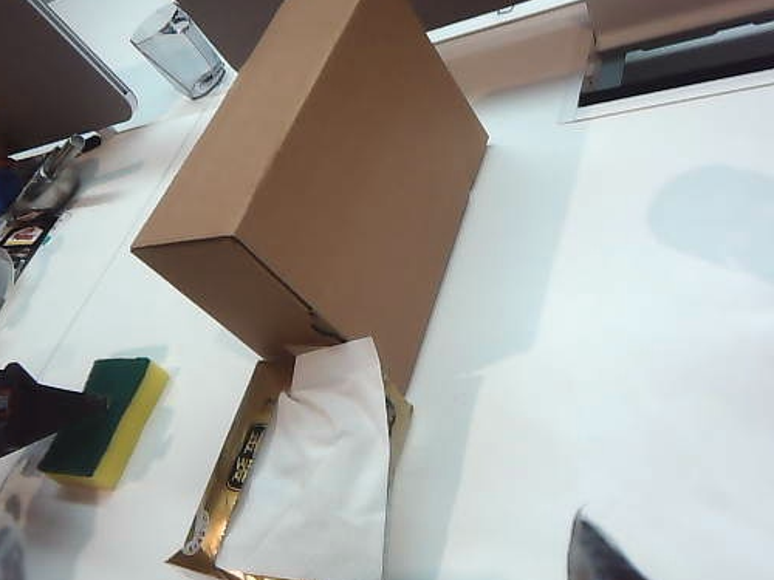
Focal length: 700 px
Operator: What's the range from the camera to the tissue pack located at (308, 489) in millimetres?
Robot: About 379 mm.
